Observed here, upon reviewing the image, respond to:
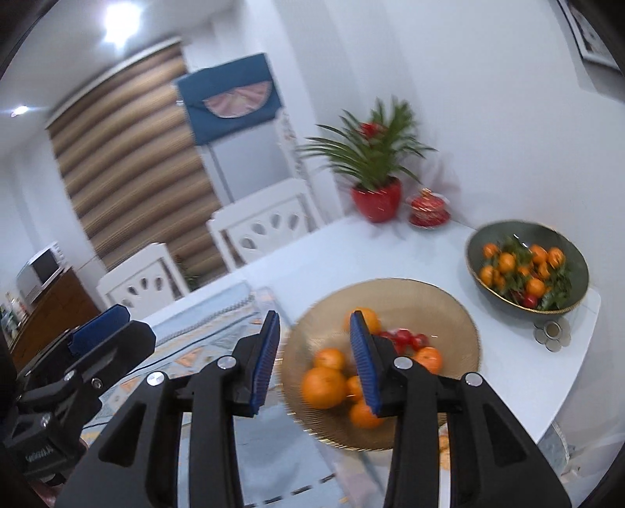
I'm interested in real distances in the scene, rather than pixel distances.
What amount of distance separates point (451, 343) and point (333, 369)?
17.0 cm

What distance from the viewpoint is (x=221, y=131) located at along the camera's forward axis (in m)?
1.003

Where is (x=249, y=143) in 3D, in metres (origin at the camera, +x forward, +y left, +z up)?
(1.096, 0.324, 0.577)

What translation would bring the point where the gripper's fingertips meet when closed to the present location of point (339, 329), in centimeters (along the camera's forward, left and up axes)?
(25.6, -4.3, -8.1)

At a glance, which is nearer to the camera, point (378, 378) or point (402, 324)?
point (378, 378)

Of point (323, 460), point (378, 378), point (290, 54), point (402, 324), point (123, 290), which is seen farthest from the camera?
point (123, 290)

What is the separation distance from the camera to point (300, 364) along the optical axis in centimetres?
33.5

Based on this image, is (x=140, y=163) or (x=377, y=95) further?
(x=140, y=163)

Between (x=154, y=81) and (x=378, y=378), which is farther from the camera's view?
(x=154, y=81)

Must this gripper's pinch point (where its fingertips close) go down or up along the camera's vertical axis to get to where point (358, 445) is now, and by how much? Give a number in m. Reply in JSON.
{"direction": "down", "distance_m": 0.177}

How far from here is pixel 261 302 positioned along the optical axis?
1.728 ft

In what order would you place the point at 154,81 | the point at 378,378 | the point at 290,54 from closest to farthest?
the point at 378,378 → the point at 290,54 → the point at 154,81

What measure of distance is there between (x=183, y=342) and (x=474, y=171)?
0.798m

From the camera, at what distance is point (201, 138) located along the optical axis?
0.974 metres

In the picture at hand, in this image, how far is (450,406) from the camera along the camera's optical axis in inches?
2.38

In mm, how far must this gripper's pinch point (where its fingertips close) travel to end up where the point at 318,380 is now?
181

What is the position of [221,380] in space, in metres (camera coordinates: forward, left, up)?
(0.068, 0.030, -0.040)

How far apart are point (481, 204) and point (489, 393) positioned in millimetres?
594

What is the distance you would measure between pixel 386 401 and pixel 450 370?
0.273m

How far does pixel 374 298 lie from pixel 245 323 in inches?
10.44

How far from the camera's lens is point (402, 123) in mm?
546

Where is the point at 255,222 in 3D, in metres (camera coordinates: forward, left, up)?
(0.803, 0.197, 0.123)

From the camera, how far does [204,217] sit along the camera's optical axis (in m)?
1.774

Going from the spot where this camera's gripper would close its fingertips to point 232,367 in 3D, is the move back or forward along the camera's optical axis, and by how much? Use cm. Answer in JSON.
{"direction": "back", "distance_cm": 5.5}

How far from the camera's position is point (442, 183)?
0.578 meters

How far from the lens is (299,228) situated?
85.5cm

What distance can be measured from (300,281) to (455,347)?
1.271ft
